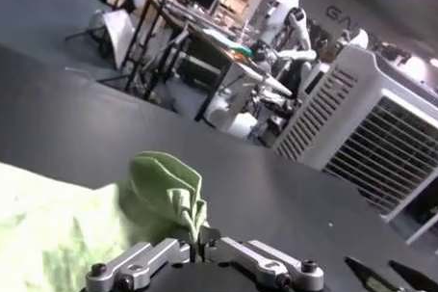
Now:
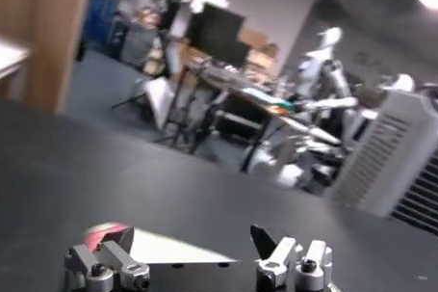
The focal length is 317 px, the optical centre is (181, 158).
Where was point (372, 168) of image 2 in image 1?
[316, 121]
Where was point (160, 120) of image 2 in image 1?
[119, 57]
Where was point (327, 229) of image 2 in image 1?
[248, 175]
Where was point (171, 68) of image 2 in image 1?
[134, 0]
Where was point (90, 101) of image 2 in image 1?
[40, 29]
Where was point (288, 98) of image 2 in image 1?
[251, 45]
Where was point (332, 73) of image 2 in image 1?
[297, 23]
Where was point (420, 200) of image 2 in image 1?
[353, 155]
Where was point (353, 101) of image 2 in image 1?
[314, 54]
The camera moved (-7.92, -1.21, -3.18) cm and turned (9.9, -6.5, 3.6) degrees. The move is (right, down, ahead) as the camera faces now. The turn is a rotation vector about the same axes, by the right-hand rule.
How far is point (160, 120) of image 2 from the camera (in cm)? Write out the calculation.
In image 1: (119, 57)
Lens distortion: small
With the camera's turn undone = (119, 57) rotated by (-9.9, 6.5, -3.6) degrees = (153, 119)
Disparity in x = 153 − 160 = -7 px, too small to triangulate
Estimated depth ≈ 335.4 cm
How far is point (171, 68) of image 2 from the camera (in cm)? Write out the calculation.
In image 1: (134, 0)
Lens distortion: small
With the camera's turn undone = (134, 0) rotated by (-9.9, 6.5, -3.6) degrees = (165, 67)
Disparity in x = 165 − 171 = -6 px, too small to triangulate
Estimated depth ≈ 382.9 cm
